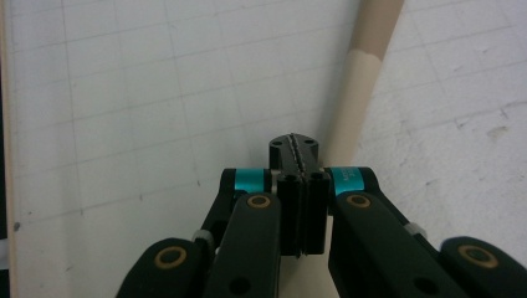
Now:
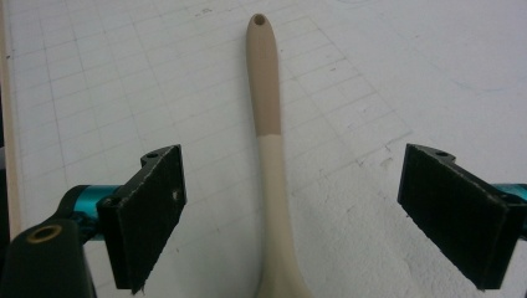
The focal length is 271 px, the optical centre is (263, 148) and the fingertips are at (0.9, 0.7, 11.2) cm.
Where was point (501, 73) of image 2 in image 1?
out of view
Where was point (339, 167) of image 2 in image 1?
[430, 123]
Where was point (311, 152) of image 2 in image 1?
[396, 93]
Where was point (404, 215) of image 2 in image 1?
[501, 207]
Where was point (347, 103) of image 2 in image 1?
[463, 35]
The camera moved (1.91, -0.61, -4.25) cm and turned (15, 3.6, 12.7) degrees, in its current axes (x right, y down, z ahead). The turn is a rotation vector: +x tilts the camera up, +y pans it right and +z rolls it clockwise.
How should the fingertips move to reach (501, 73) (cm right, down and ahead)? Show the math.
In image 1: out of view, so can't triangulate
Depth ≈ 21.1 cm
Right of the camera ≈ 18.7 cm
Down from the camera ≈ -5.9 cm
Offset = (right, down, depth) − fingertips = (18.7, -5.9, 21.1) − (0.9, 0.7, 11.2) = (17.8, -6.6, 9.9) cm
Between the fingers? no
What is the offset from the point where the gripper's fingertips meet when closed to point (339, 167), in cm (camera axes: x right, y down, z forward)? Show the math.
In image 1: (430, 123)
Lens distortion: small
Corrected for the turn = (430, 123) rotated by (-15, -3.6, -12.7) degrees = (405, 160)
Disparity in x = 405 − 339 = 66 px
Pixels from centre = 405 − 263 = 142 px
Depth = (focal length × move right − pixels from centre × move ahead) / disparity = (271 × 1.91 − 142 × (-4.25)) / 66 = (517.61 − (-603.5)) / 66 = 1121.11 / 66 = 17.0 cm
Right of the camera = (x − centre x) × depth / focal length = (339 − 263) × 17.0 / 271 = 4.8 cm
Down from the camera = (y − centre y) × depth / focal length = (167 − 148) × 17.0 / 271 = 1.2 cm
Offset = (right, down, depth) − fingertips = (4.8, 1.2, 17.0) − (0.9, 0.7, 11.2) = (3.9, 0.5, 5.8) cm
Between the fingers? no
